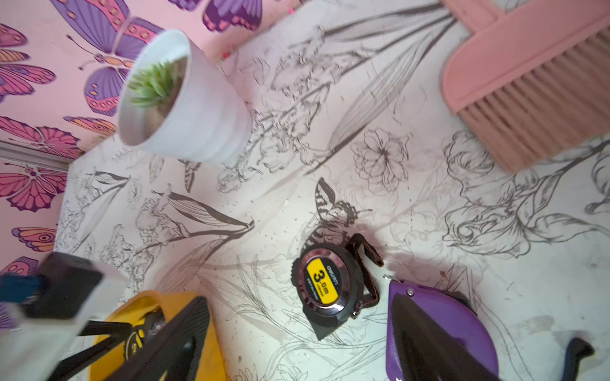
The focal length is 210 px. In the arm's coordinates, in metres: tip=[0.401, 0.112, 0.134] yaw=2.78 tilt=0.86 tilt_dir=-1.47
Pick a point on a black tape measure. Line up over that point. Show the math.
Black tape measure: at (331, 277)
Going straight down, the gripper lands at: (351, 284)
Gap right in the image ≈ -0.017 m
Gap up in the image ≈ 0.004 m
Image right, in the arm's axes = (cos(yaw), sin(yaw)) = (cos(2.78), sin(2.78)) = (-0.935, 0.354)
Image up, in the arm's axes = (-sin(yaw), cos(yaw)) = (-0.354, -0.935)
Move = gap right × image right + gap up × image up = -0.017 × (-0.935, 0.354) + 0.004 × (-0.354, -0.935) = (0.014, -0.010) m
New position = tip + move = (0.401, 0.112) + (0.014, -0.010) = (0.415, 0.102) m
Length of the move = √(0.014² + (-0.010)²) = 0.017 m
Lined up before moving (within 0.02 m)? 0.017 < 0.02, so yes
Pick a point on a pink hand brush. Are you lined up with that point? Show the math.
Pink hand brush: at (526, 77)
Going straight down, the gripper lands at: (351, 284)
Gap right in the image ≈ 0.140 m
Gap up in the image ≈ 0.148 m
Image right, in the arm's axes = (cos(yaw), sin(yaw)) = (cos(2.78), sin(2.78)) = (-0.935, 0.354)
Image up, in the arm's axes = (-sin(yaw), cos(yaw)) = (-0.354, -0.935)
Move = gap right × image right + gap up × image up = 0.140 × (-0.935, 0.354) + 0.148 × (-0.354, -0.935) = (-0.183, -0.089) m
New position = tip + move = (0.401, 0.112) + (-0.183, -0.089) = (0.218, 0.023) m
Length of the move = √((-0.183)² + (-0.089)²) = 0.203 m
Lined up (within 0.02 m)? 0.203 ≥ 0.02, so no
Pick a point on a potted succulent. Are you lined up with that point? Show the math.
Potted succulent: at (185, 116)
Going straight down, the gripper lands at: (351, 284)
Gap right in the image ≈ -0.135 m
Gap up in the image ≈ 0.139 m
Image right, in the arm's axes = (cos(yaw), sin(yaw)) = (cos(2.78), sin(2.78)) = (-0.935, 0.354)
Image up, in the arm's axes = (-sin(yaw), cos(yaw)) = (-0.354, -0.935)
Move = gap right × image right + gap up × image up = -0.135 × (-0.935, 0.354) + 0.139 × (-0.354, -0.935) = (0.077, -0.178) m
New position = tip + move = (0.401, 0.112) + (0.077, -0.178) = (0.478, -0.066) m
Length of the move = √(0.077² + (-0.178)²) = 0.194 m
Lined up (within 0.02 m)? 0.194 ≥ 0.02, so no
